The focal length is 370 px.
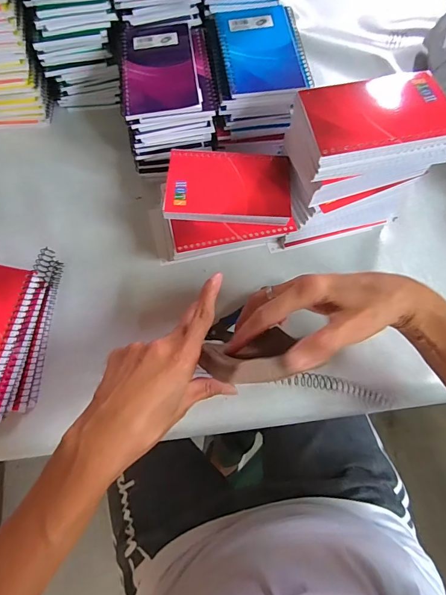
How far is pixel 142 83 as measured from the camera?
37.6 centimetres

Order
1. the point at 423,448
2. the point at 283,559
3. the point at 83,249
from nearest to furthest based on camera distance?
the point at 283,559, the point at 83,249, the point at 423,448

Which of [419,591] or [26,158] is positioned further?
[26,158]

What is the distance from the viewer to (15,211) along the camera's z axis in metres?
0.441

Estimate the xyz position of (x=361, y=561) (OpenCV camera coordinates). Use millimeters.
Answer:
(126, 242, 381)

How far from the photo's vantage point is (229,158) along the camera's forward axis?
0.397 m

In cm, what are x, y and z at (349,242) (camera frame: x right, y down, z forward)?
(15.2, -6.9, 45.7)

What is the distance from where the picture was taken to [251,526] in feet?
1.418

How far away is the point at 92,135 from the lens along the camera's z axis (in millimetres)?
492

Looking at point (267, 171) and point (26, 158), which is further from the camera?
point (26, 158)

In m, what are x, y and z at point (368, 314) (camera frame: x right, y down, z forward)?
(0.105, 0.010, 0.282)

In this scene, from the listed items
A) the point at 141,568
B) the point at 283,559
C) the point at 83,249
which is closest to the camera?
the point at 283,559

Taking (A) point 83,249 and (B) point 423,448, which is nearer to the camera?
(A) point 83,249

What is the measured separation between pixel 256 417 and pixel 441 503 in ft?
3.719

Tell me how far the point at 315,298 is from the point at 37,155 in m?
0.422

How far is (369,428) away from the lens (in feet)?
1.839

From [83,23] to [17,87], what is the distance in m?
0.115

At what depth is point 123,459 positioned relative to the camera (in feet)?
0.860

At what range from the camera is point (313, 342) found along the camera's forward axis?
10.38 inches

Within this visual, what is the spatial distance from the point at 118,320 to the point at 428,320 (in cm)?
29.4

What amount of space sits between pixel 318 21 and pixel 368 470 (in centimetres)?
65.4

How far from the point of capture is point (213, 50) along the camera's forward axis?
0.406 m

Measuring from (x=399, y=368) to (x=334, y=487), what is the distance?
17.8 centimetres
